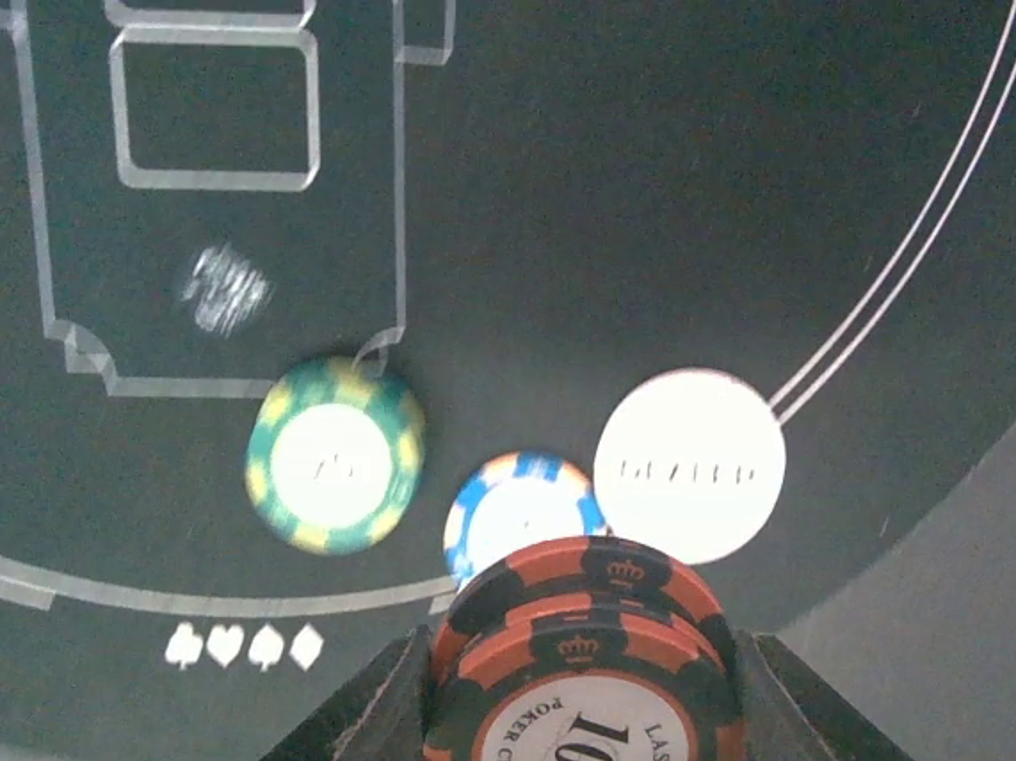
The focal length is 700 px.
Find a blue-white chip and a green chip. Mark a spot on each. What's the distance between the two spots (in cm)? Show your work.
Blue-white chip: at (527, 498), depth ≈ 17.4 cm
Green chip: at (333, 461), depth ≈ 16.2 cm
Offset in the image plane ≈ 4.6 cm
Depth offset = 17.4 - 16.2 = 1.2 cm
Total distance = sqrt(offset in the image plane^2 + depth offset^2) = sqrt(4.6^2 + 1.2^2) = 4.8 cm
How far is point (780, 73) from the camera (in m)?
0.164
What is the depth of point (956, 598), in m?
0.187
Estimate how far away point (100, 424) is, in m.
0.173
